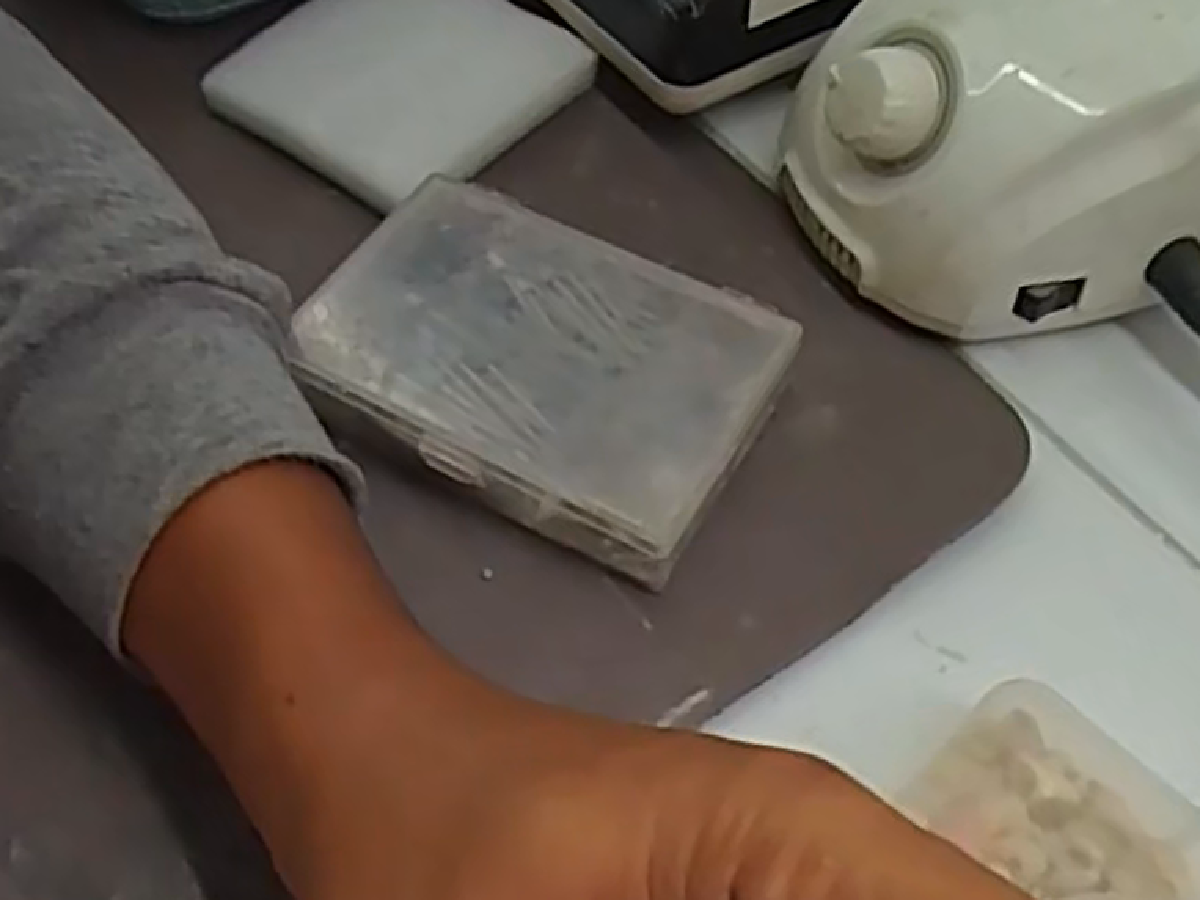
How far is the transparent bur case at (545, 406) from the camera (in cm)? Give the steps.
Endpoints: (336, 269), (735, 469)
Actual span ~ 11.8 cm
Span in pixels = sqrt((735 - 336)**2 + (469 - 269)**2) = 446 px
Focal length ~ 1200 px
Depth = focal length * actual span / span in pixels = 1200 * 11.8 / 446 = 31.7 cm
